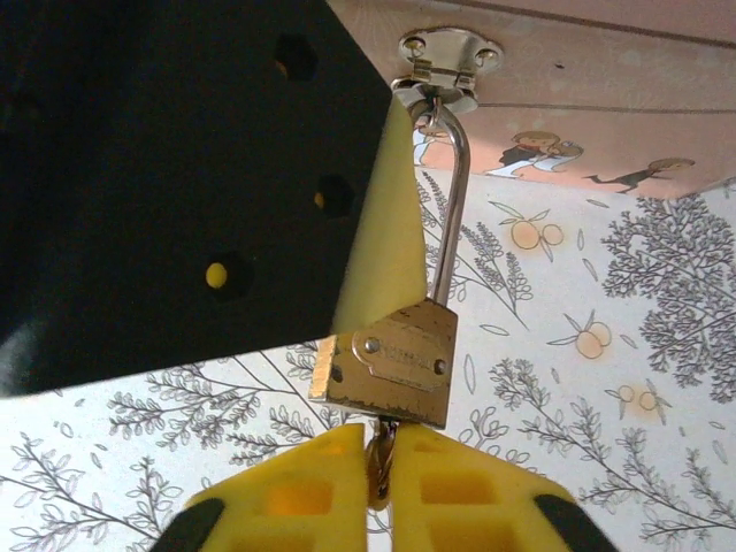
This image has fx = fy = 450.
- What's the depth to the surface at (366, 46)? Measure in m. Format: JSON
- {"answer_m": 0.106}
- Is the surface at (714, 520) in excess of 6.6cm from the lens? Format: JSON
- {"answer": true}
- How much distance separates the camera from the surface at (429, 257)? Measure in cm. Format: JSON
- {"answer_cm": 16.9}
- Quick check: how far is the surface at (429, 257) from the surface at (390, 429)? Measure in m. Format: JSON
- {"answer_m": 0.092}
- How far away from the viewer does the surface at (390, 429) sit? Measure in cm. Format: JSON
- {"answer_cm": 8.6}
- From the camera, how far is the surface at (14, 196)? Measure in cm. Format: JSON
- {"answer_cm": 4.2}
